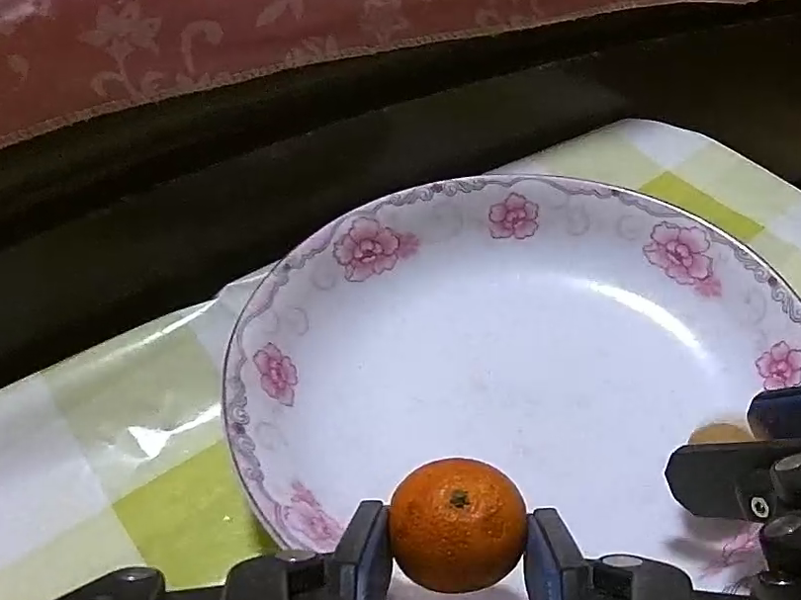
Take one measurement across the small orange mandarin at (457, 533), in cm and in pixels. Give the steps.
Real size ≈ 2.7 cm
Opposite edges: (457, 459), (457, 592)
Size in the image = 592 - 459 = 133 px
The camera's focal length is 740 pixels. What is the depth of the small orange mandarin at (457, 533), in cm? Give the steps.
Depth = focal length * real size / size in the image = 740 * 2.7 / 133 = 15.0 cm
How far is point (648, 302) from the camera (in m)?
0.256
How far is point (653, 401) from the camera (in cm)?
22.9
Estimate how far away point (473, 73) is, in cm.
30.2
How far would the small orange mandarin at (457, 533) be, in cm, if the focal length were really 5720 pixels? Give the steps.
Depth = focal length * real size / size in the image = 5720 * 2.7 / 133 = 116.1 cm
